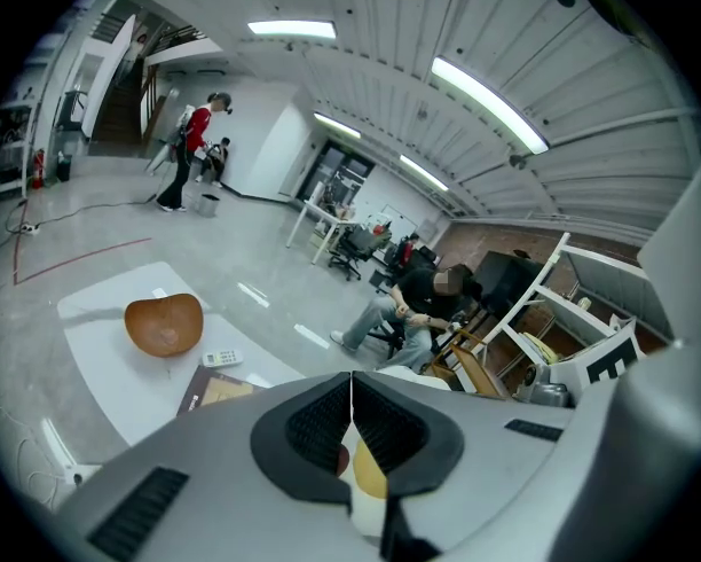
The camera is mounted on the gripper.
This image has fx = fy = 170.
In this photo, of the surface at [473, 296] and the surface at [493, 192], the one closer to the camera is the surface at [473, 296].
Subtracting the depth of the surface at [368, 320] from that of the surface at [236, 198] gives 1.81 m.
The 3D distance between the surface at [493, 192] and the surface at [291, 217] comes to 4.53 m.
The straight-line distance between the surface at [473, 296] and the surface at [236, 198] is 4.57 m.
